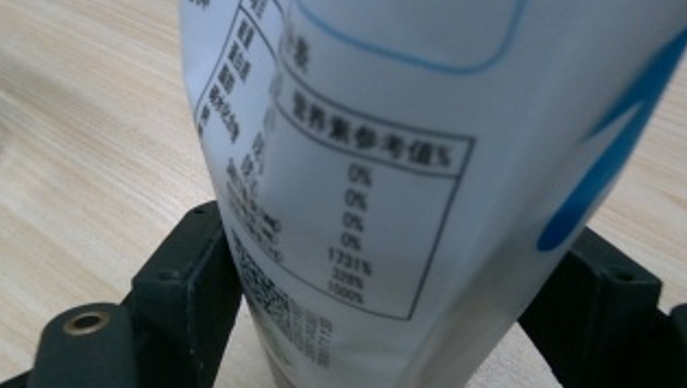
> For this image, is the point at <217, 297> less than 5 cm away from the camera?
no
